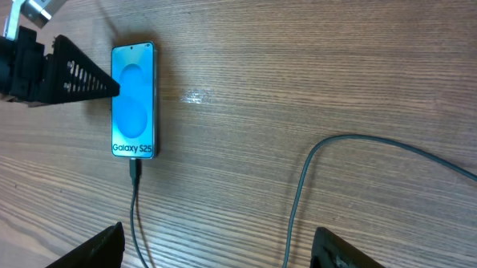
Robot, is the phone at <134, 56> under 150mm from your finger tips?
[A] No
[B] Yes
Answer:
[A]
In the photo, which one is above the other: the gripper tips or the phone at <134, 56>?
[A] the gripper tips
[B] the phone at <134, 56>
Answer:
[B]
